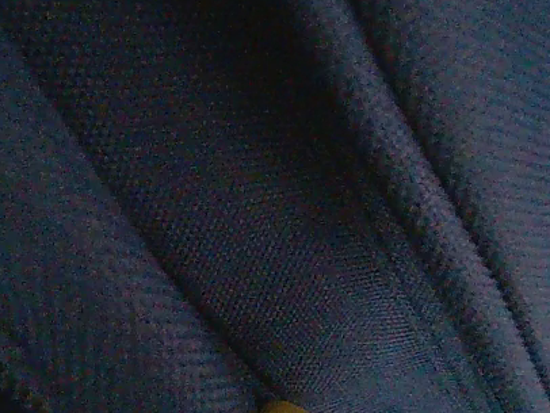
<question>Which is closer to the camera if you compare the point at 421,364 and the student bag at 252,182?</question>
<answer>The student bag at 252,182</answer>
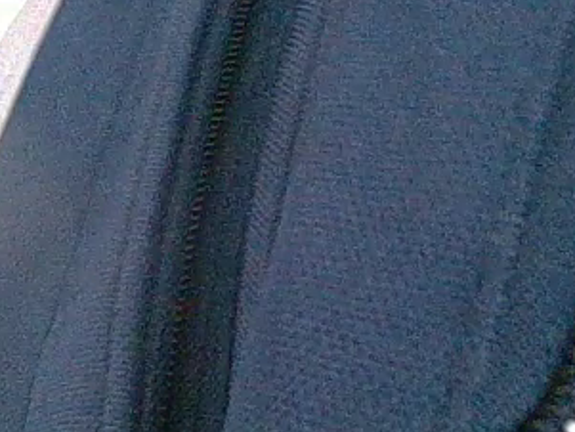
<question>Which is closer to the camera if you compare the point at 367,123 and the point at 148,226?</question>
<answer>The point at 367,123</answer>
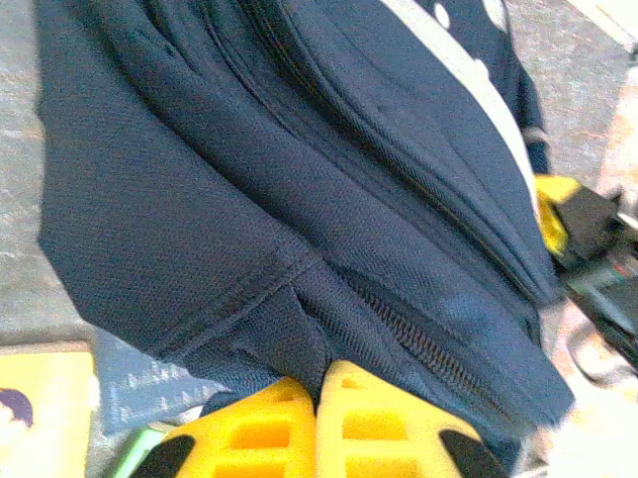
<question>Which is closer to the camera if you compare the point at 294,402 and the point at 489,32?</question>
<answer>The point at 294,402</answer>
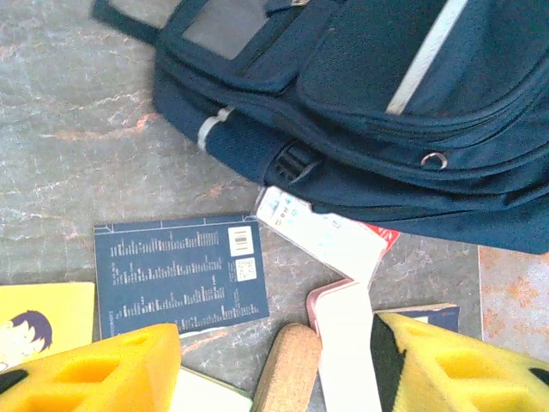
<question>Which is closer to the camera if you compare the pink case at 346,343 and the bag at 386,112?</question>
<answer>The bag</answer>
